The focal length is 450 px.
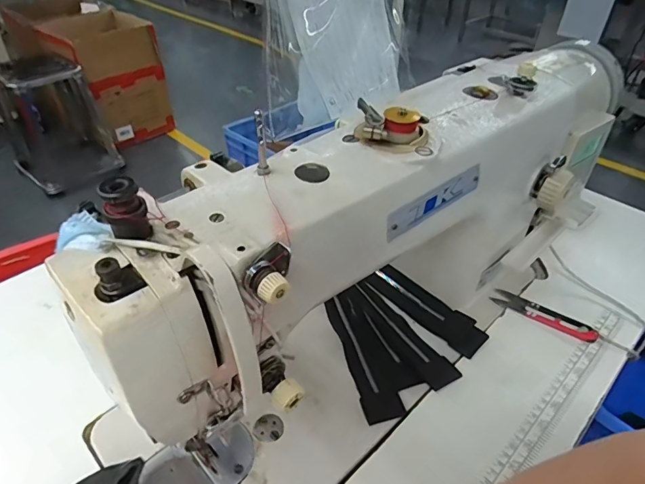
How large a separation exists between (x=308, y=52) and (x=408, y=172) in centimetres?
44.8

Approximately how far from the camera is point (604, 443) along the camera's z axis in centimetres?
29.8

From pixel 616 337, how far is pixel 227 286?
428 mm

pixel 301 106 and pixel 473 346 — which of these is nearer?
pixel 473 346

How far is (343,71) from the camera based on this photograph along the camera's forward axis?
69.6 centimetres

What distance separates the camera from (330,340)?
0.444m

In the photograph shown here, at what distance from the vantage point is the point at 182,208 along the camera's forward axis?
245mm

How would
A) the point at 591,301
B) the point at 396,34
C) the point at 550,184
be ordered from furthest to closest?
1. the point at 396,34
2. the point at 591,301
3. the point at 550,184

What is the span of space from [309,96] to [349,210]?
0.457 metres

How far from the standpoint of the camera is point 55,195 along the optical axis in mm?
2057

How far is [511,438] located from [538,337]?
0.403 ft

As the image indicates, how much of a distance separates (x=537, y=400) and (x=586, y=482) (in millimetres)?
137

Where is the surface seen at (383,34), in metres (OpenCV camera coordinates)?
(0.095, -0.326, 0.706)

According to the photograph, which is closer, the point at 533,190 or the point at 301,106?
the point at 533,190

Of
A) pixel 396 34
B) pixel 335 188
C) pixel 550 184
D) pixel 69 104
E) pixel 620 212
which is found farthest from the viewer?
pixel 69 104

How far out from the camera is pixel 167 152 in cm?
245.5

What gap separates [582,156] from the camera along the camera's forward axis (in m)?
0.479

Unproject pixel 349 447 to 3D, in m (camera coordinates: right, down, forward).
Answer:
(0.022, 0.168, 0.366)

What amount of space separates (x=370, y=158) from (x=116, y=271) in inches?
6.66

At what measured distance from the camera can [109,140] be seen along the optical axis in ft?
7.134

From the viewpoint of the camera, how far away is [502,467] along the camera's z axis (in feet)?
1.167

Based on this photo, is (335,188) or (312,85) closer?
(335,188)

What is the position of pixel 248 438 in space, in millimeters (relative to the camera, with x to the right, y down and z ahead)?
(-61, 161, 367)
